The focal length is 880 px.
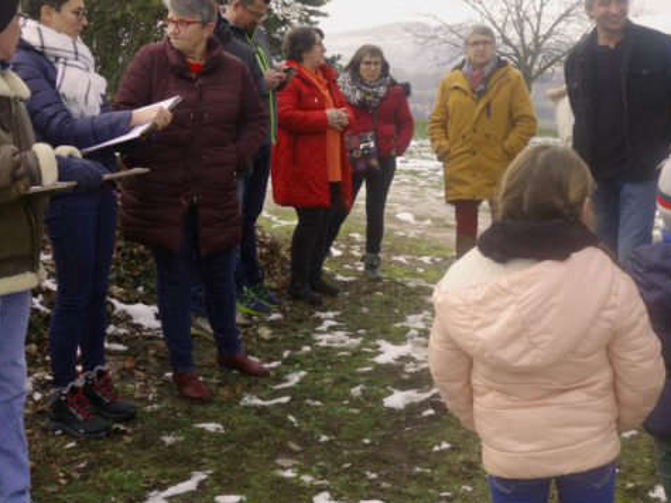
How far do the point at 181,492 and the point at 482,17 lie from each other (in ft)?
151

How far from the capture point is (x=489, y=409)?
2417 millimetres

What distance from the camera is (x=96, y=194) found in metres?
4.31

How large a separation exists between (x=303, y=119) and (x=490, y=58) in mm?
1563

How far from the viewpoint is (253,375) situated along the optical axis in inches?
212

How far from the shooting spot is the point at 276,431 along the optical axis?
4638 millimetres

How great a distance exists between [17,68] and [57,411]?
1673 mm

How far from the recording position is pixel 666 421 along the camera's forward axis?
2609mm

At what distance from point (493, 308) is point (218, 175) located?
283 cm

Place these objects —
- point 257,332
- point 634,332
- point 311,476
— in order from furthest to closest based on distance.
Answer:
point 257,332, point 311,476, point 634,332

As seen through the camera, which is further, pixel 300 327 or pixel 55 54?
pixel 300 327

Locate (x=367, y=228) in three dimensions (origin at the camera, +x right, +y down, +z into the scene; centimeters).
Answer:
(30, -21, 779)

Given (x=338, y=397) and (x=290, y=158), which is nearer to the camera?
(x=338, y=397)

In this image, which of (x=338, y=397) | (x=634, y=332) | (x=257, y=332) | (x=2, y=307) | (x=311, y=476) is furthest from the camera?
(x=257, y=332)

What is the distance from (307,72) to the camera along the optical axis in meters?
6.73

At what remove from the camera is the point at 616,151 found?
5069mm

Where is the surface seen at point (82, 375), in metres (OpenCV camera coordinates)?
(-1.28, 0.63, 4.65)

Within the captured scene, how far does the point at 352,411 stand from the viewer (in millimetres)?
4930

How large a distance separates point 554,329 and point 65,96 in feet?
9.55

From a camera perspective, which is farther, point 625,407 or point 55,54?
point 55,54

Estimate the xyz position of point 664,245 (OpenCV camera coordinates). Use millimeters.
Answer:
(1017, -20, 2637)

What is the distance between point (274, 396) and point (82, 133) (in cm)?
187

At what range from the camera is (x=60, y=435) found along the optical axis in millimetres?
4533
